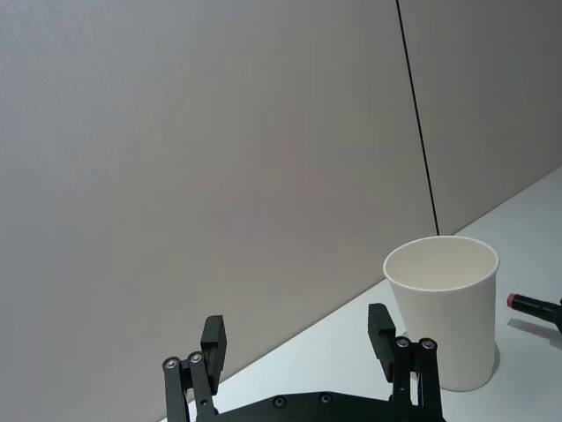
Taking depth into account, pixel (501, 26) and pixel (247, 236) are 20.2 in apart.
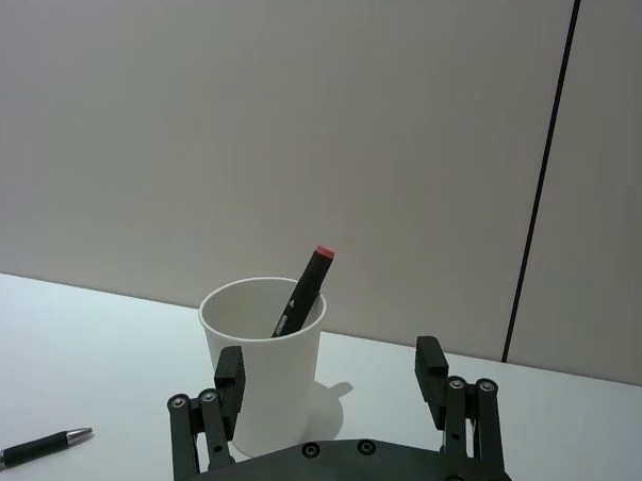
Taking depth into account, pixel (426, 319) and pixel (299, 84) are 10.2 in apart.
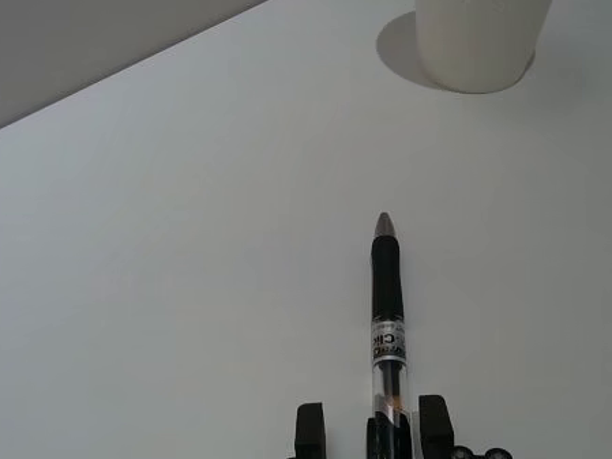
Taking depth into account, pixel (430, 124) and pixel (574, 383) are 5.7 in apart.
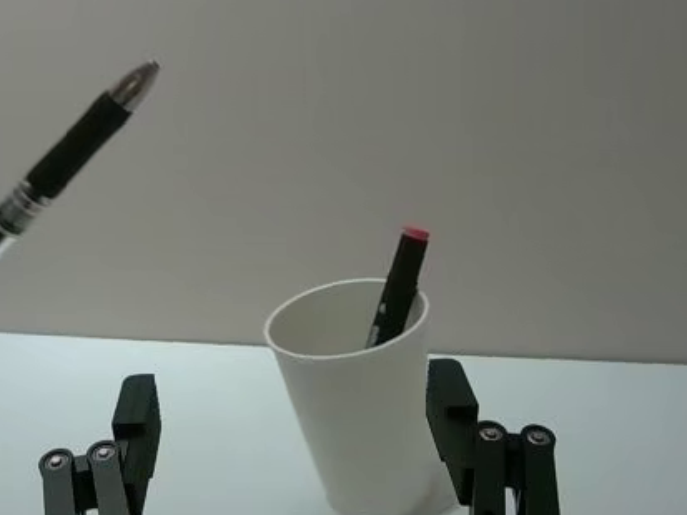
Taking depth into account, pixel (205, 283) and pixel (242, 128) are 5.9 in apart.
